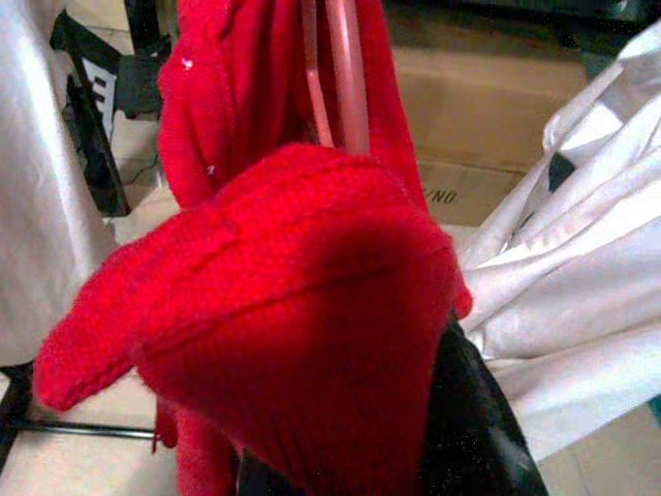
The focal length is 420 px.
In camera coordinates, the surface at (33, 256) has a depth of 410 mm.
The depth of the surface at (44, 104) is 357 mm.
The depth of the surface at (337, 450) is 55 mm.
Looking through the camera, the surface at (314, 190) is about 54 mm away.
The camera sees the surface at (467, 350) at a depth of 67 mm.
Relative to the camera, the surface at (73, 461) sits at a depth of 654 mm.
